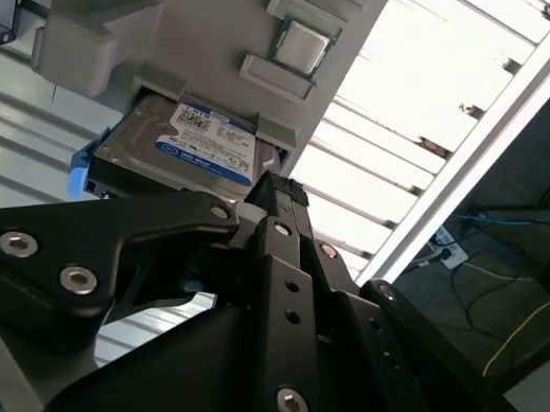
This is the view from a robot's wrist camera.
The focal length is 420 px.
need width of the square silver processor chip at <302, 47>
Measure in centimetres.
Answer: 3.4 cm
